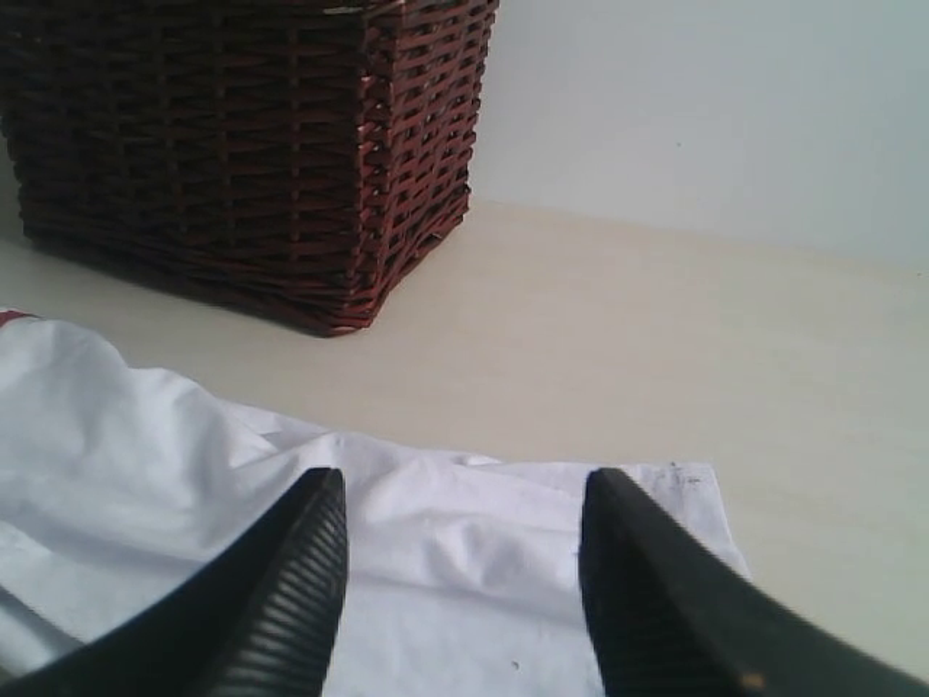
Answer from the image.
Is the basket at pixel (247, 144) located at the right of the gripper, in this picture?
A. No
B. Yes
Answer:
A
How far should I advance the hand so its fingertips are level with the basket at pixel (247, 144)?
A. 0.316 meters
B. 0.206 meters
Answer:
A
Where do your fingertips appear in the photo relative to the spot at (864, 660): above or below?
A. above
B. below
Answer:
A
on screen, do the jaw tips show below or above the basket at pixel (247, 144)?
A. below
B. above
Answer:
A
